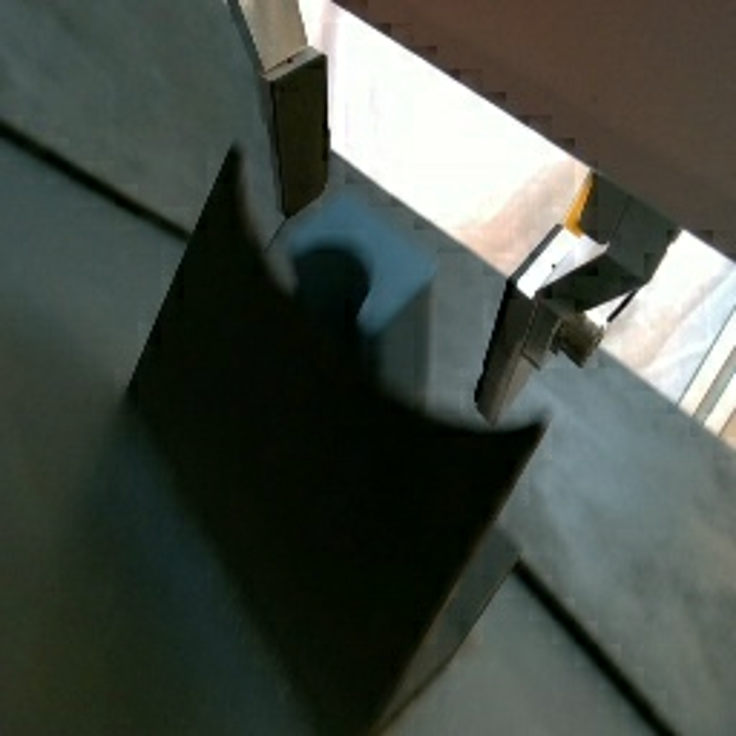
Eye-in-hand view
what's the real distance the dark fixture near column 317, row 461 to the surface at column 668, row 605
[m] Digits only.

0.283

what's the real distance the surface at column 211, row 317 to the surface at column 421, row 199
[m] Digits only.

0.555

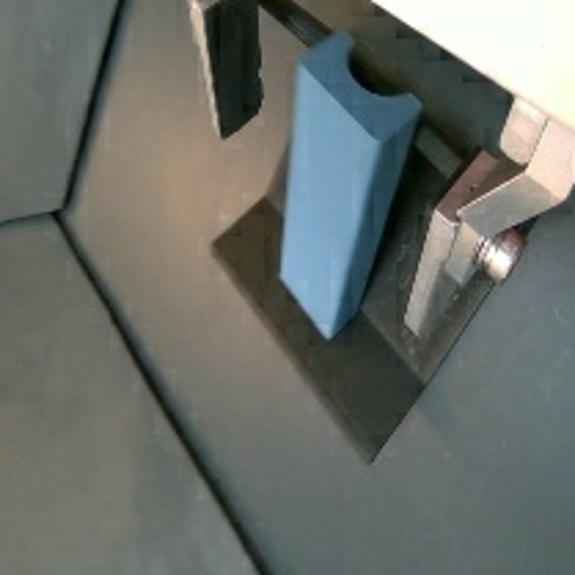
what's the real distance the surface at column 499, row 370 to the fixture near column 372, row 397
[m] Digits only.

0.059

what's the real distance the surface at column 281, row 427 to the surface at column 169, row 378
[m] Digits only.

0.102

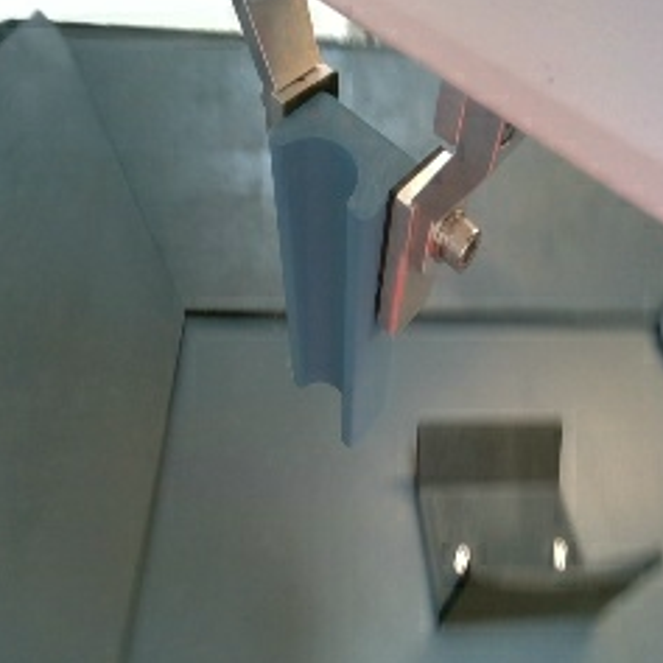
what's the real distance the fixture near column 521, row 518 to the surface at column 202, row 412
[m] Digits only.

0.267

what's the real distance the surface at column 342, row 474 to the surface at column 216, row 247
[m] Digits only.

0.204

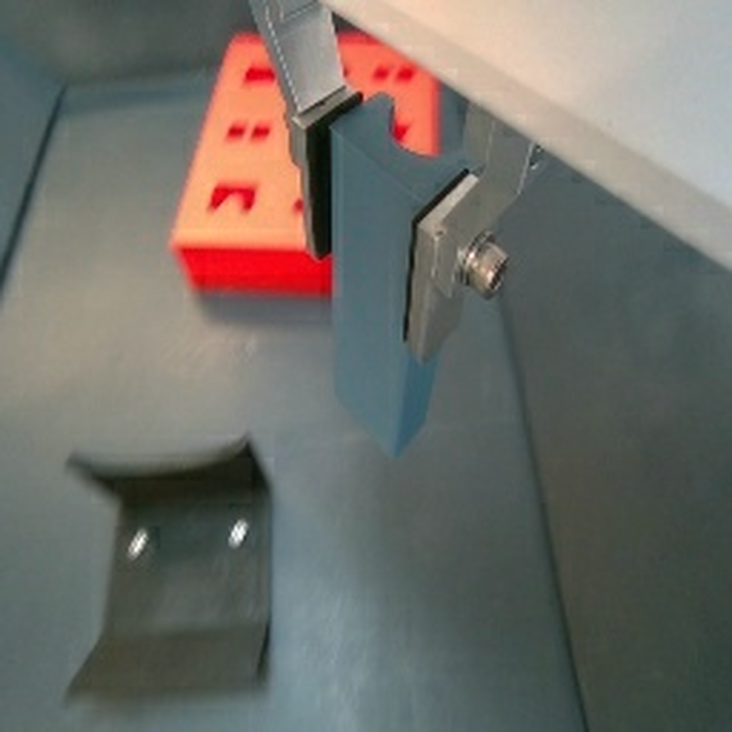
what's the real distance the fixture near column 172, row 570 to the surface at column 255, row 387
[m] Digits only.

0.126

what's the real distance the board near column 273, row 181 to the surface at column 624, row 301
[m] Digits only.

0.300

